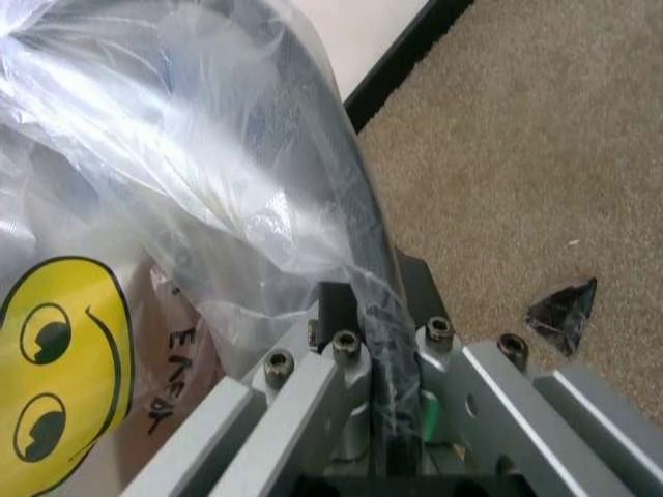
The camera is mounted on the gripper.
Please report the distance between the lens and the spot at pixel 659,353. -> 10.7 in.
How far would I have to move to get from the spot at pixel 97,456 to the spot at pixel 501,301 in a straight line? -> 13.8 in.
Distance of the spot at pixel 441,331 from the lens? -> 3.6 in.
how about the spot at pixel 332,44, is it farther than 29 in from the camera -> No.
distance camera the spot at pixel 27,272 -> 5.9 in.
From where the camera is, is the spot at pixel 97,456 the more distant one compared to the spot at pixel 501,301? -> No.
What's the camera depth reading for the spot at pixel 564,294? -> 12.6 in.
